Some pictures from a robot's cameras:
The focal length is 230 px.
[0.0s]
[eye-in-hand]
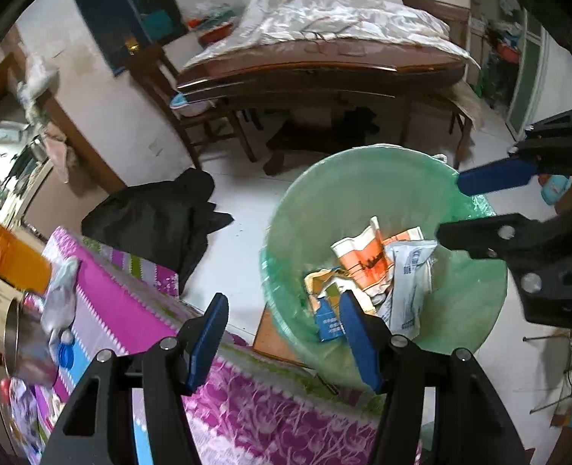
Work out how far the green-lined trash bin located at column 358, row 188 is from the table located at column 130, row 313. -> About 12.4 inches.
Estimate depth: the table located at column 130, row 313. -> Approximately 7.9 inches.
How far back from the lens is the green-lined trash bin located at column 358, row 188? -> I'd estimate 11.5 inches.
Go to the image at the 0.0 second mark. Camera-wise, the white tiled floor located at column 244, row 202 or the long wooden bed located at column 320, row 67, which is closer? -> I'd say the long wooden bed.
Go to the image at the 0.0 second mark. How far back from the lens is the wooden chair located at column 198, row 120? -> Depth: 45.5 inches.
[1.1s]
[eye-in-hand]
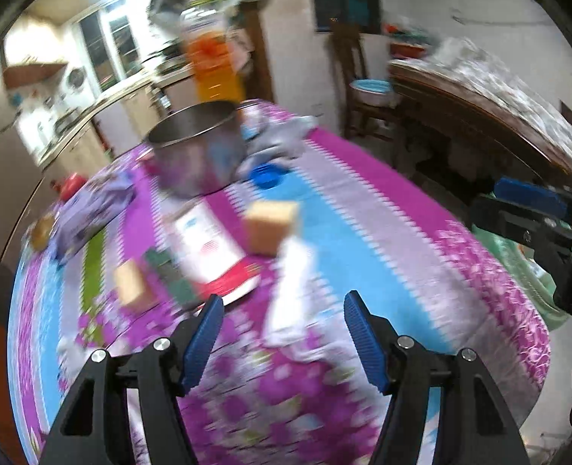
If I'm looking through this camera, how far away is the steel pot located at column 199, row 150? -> Around 9.7 inches.
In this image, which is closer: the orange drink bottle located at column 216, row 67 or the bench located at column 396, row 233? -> That's the bench.
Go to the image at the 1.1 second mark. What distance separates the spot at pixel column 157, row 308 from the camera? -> Somewhere near 7.6 inches.
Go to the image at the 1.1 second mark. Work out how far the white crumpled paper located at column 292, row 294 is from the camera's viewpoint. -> The camera is 6.5 inches from the white crumpled paper located at column 292, row 294.
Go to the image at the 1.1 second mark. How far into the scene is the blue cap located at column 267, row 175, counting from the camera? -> Its depth is about 11.4 inches.
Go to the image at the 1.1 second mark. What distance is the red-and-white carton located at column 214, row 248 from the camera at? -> It's about 8.3 inches away.
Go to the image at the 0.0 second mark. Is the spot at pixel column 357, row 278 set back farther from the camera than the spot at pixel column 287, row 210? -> Yes.
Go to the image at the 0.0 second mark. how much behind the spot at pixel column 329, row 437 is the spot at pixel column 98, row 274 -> 4.9 inches behind.
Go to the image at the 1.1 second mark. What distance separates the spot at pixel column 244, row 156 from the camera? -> It's roughly 11.8 inches from the lens.
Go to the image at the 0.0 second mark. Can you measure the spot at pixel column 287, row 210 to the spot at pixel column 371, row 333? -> The distance is about 7.2 inches.
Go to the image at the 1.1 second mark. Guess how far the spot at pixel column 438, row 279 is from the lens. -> It's about 7.1 inches away.
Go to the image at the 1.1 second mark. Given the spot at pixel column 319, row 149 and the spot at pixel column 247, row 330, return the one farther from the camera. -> The spot at pixel column 319, row 149, by depth.
